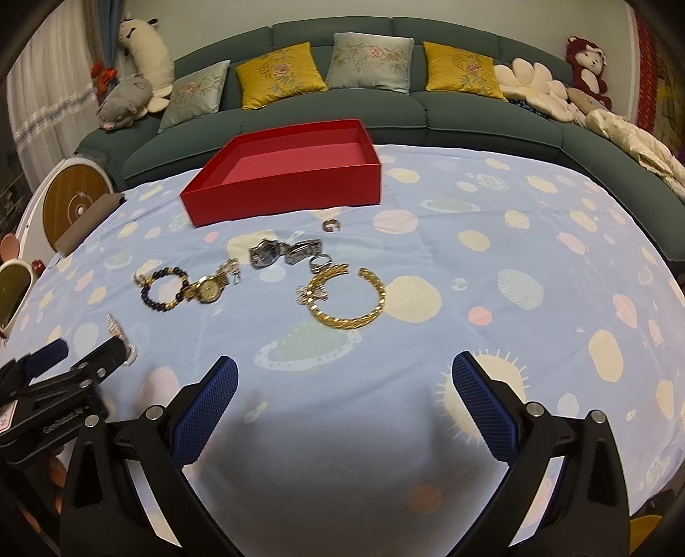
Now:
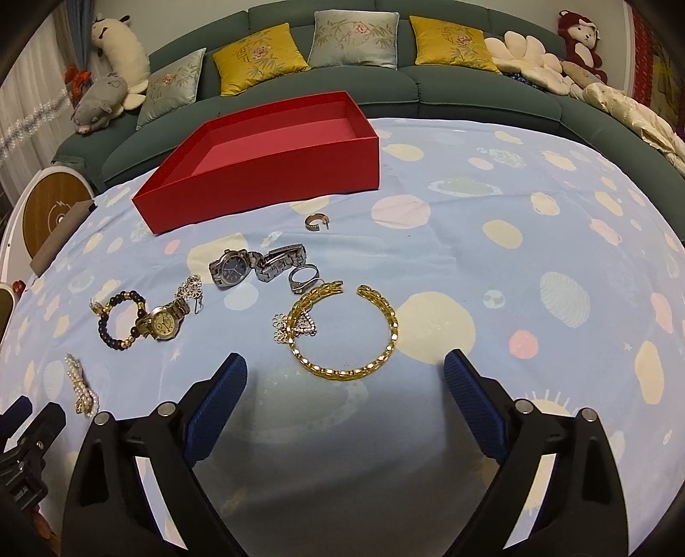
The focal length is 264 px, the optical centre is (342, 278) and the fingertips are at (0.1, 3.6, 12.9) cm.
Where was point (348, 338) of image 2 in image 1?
[350, 302]
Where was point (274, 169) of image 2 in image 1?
[302, 183]
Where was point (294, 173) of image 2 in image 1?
[316, 188]
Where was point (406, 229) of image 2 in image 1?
[398, 234]
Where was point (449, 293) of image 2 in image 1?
[424, 278]
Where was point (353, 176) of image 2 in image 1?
[360, 193]
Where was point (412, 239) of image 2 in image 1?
[402, 241]
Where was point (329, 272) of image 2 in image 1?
[339, 259]
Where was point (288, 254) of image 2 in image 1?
[309, 245]
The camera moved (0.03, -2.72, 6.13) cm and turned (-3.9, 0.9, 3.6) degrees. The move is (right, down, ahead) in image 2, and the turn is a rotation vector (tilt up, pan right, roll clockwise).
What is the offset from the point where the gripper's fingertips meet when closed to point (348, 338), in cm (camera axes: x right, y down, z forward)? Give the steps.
Match in image 1: (350, 302)
Lens distortion: small
With the camera's turn undone = (350, 302) rotated by (3.9, -0.9, -3.6) degrees = (347, 284)
Shift in y = 284 - 338 = -54 px
Pixels from centre = 284 - 278 = 6 px
Depth = (focal length · move down - pixels from centre · move ahead) / shift = (264 · (-2.72) - 6 · 6.13) / (-54) = (-718.08 - 36.78) / (-54) = -754.86 / (-54) = 14.0 cm
Right of the camera = (x - centre x) · depth / focal length = (348 - 342) · 14.0 / 264 = 0.3 cm
Down from the camera = (y - centre y) · depth / focal length = (338 - 278) · 14.0 / 264 = 3.2 cm
Offset = (right, down, depth) - fingertips = (0.3, 3.2, 14.0) - (0.1, 3.6, 12.9) = (0.2, -0.4, 1.1) cm
Between the fingers? maybe
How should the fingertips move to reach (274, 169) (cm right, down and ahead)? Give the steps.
Match in image 1: (302, 183)
Lens distortion: too large to triangulate
Depth ≈ 19.3 cm
Right of the camera ≈ -5.4 cm
Down from the camera ≈ -8.6 cm
Offset = (right, down, depth) - fingertips = (-5.4, -8.6, 19.3) - (0.1, 3.6, 12.9) = (-5.5, -12.2, 6.4) cm
Between the fingers? no
